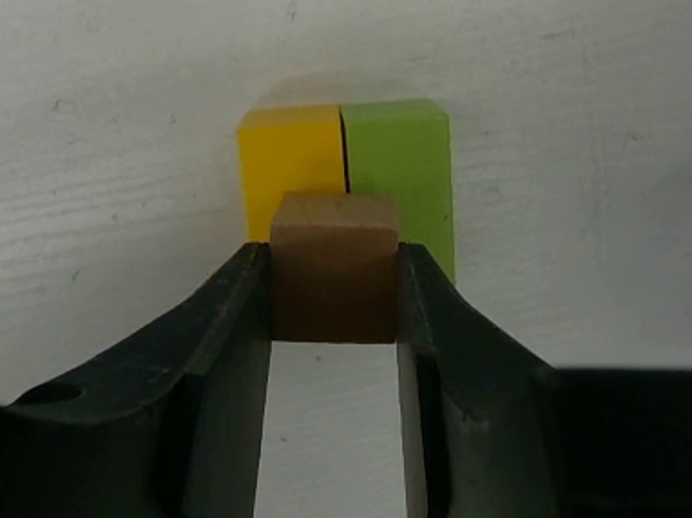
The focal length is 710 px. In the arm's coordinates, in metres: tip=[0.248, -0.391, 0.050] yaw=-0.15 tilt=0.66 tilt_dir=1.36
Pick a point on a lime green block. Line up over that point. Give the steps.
Lime green block: at (406, 163)
Spot straight below the gripper: (327, 294)
Gap right in the picture ~ 0.018 m
Gap up in the picture ~ 0.024 m
Picture right, in the arm's axes = (cos(yaw), sin(yaw)) = (cos(-0.15), sin(-0.15)) = (0.989, -0.149)
Picture up, in the arm's axes = (-sin(yaw), cos(yaw)) = (0.149, 0.989)
Move = gap right * picture right + gap up * picture up = 0.018 * (0.989, -0.149) + 0.024 * (0.149, 0.989) = (0.021, 0.021) m
New position = tip + move = (0.248, -0.391) + (0.021, 0.021) = (0.269, -0.370) m
Length of the move = sqrt(0.021**2 + 0.021**2) = 0.030 m
Lined up to begin with (within 0.02 m)? 0.030 >= 0.02, so no
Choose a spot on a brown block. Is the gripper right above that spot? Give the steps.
Brown block: at (336, 254)
Spot straight below the gripper: (327, 294)
Gap right in the picture ~ 0.001 m
Gap up in the picture ~ 0.010 m
Picture right, in the arm's axes = (cos(yaw), sin(yaw)) = (cos(-0.15), sin(-0.15)) = (0.989, -0.149)
Picture up, in the arm's axes = (-sin(yaw), cos(yaw)) = (0.149, 0.989)
Move = gap right * picture right + gap up * picture up = 0.001 * (0.989, -0.149) + 0.010 * (0.149, 0.989) = (0.002, 0.010) m
New position = tip + move = (0.248, -0.391) + (0.002, 0.010) = (0.250, -0.381) m
Length of the move = sqrt(0.002**2 + 0.010**2) = 0.010 m
Lined up (within 0.02 m)? 0.010 < 0.02, so yes
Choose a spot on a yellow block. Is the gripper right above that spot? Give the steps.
Yellow block: at (290, 163)
Spot straight below the gripper: (327, 294)
Gap right in the picture ~ -0.009 m
Gap up in the picture ~ 0.024 m
Picture right, in the arm's axes = (cos(yaw), sin(yaw)) = (cos(-0.15), sin(-0.15)) = (0.989, -0.149)
Picture up, in the arm's axes = (-sin(yaw), cos(yaw)) = (0.149, 0.989)
Move = gap right * picture right + gap up * picture up = -0.009 * (0.989, -0.149) + 0.024 * (0.149, 0.989) = (-0.005, 0.025) m
New position = tip + move = (0.248, -0.391) + (-0.005, 0.025) = (0.243, -0.366) m
Length of the move = sqrt((-0.005)**2 + 0.025**2) = 0.025 m
Lined up (within 0.02 m)? 0.025 >= 0.02, so no
